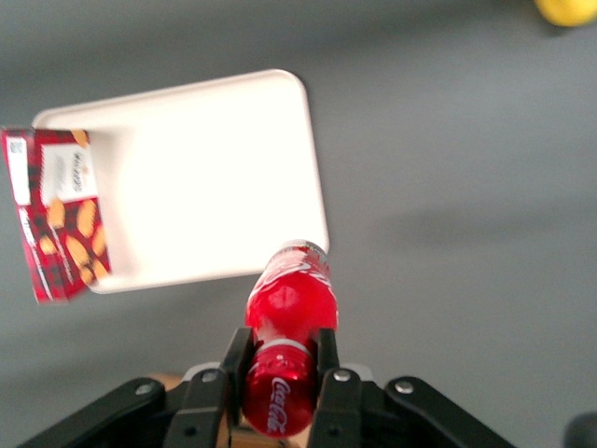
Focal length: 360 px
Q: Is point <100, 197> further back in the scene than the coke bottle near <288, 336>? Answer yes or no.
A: yes
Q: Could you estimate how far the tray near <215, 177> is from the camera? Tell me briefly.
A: The tray near <215, 177> sits about 0.49 m away.
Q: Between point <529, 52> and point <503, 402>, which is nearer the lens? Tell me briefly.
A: Point <529, 52> is closest.
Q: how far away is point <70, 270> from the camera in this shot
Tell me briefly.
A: Somewhere near 0.45 m.
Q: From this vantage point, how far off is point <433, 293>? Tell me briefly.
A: The depth is 0.51 m.
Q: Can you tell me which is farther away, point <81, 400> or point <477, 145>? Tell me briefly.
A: Point <81, 400>, by depth.
